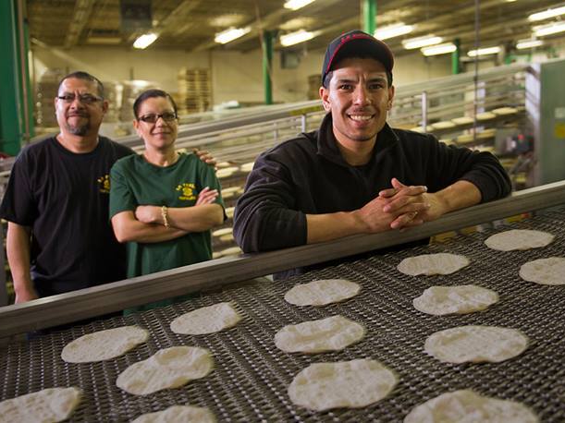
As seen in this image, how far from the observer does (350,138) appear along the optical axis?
1.69 m

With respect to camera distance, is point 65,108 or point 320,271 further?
point 65,108

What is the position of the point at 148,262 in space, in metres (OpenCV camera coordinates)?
(-0.49, 0.19, 2.15)

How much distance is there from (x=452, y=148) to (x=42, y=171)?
153cm

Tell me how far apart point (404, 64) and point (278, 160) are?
18581 millimetres

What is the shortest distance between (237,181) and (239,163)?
1.22 ft

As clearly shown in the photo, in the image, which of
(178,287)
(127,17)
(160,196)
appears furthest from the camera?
(127,17)

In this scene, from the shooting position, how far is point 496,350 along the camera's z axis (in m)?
0.98

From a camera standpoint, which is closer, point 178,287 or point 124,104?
point 178,287

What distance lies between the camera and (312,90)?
47.5 feet

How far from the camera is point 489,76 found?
4792 mm

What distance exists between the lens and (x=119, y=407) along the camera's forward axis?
0.98 meters

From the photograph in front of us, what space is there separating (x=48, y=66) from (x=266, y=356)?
1549 centimetres

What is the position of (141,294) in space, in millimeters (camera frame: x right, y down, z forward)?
(-336, 197, 1405)

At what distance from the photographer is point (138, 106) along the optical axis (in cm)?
237

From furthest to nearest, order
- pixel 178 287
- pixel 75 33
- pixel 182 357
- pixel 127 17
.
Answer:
pixel 75 33
pixel 127 17
pixel 178 287
pixel 182 357

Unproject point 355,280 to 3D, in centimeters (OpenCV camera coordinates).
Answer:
(18, 17, 145)

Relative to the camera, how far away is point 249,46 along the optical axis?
16.6 m

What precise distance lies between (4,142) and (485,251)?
4.45 meters

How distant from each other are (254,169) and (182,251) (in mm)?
606

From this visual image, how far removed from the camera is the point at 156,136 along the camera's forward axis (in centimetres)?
229

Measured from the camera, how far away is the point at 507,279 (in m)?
1.33

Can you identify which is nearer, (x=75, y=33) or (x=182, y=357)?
(x=182, y=357)
